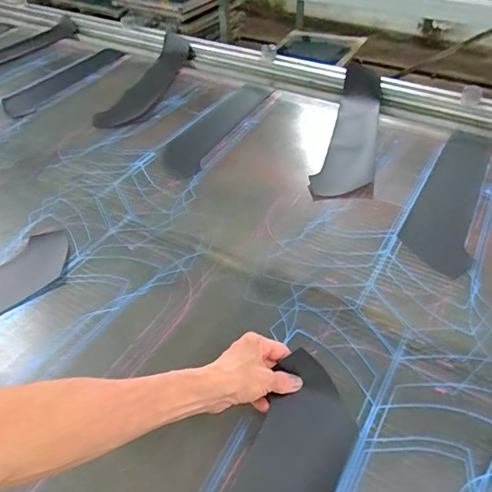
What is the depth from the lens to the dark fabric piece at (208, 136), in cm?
99.9
